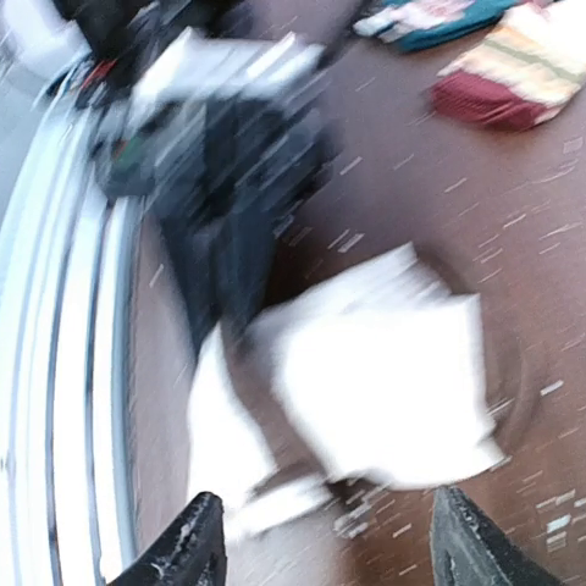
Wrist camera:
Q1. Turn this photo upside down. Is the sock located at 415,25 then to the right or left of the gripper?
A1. left

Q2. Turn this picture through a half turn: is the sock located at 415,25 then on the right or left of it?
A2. left

